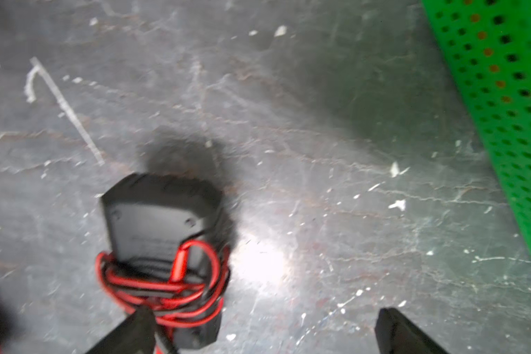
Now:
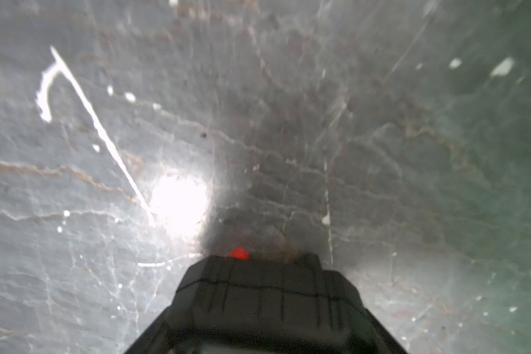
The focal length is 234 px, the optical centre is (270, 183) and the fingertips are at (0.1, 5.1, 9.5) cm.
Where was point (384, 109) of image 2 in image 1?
[222, 65]
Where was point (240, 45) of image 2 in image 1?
[133, 41]
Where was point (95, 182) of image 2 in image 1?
[63, 138]
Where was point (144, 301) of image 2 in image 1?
[103, 226]
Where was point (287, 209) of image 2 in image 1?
[182, 139]
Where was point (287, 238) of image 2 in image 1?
[187, 161]
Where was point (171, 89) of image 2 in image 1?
[99, 72]
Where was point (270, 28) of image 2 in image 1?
[147, 29]
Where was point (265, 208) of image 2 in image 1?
[168, 141]
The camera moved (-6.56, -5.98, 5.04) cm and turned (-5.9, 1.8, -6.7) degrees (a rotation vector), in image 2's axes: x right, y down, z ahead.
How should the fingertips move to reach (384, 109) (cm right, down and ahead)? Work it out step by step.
In image 1: (222, 65)
Lens distortion: small
With the camera's turn undone = (222, 65) rotated by (5.9, -1.8, 6.7) degrees = (228, 26)
Parallax in x = 228 - 384 = -156 px
Pixels from centre = 228 - 270 = -42 px
Depth = (focal length * move right - pixels from centre * move ahead) / parallax = (234 * (-6.56) - (-42) * 5.04) / (-156) = (-1535.04 - (-211.68)) / (-156) = -1323.36 / (-156) = 8.5 cm
Right of the camera: about 4.2 cm
Down from the camera: about -2.5 cm
Offset = (right, down, depth) - fingertips = (4.2, -2.5, 8.5) - (0.1, 5.1, 9.5) = (4.1, -7.6, -1.0) cm
Between the fingers? no
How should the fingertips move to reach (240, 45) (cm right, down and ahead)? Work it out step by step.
In image 1: (133, 41)
Lens distortion: small
With the camera's turn undone = (133, 41) rotated by (5.9, -1.8, 6.7) degrees = (133, -15)
Parallax in x = 133 - 240 = -107 px
Pixels from centre = 133 - 270 = -137 px
Depth = (focal length * move right - pixels from centre * move ahead) / parallax = (234 * (-6.56) - (-137) * 5.04) / (-107) = (-1535.04 - (-690.48)) / (-107) = -844.56 / (-107) = 7.9 cm
Right of the camera: about -1.0 cm
Down from the camera: about -4.4 cm
Offset = (right, down, depth) - fingertips = (-1.0, -4.4, 7.9) - (0.1, 5.1, 9.5) = (-1.1, -9.5, -1.6) cm
Between the fingers? no
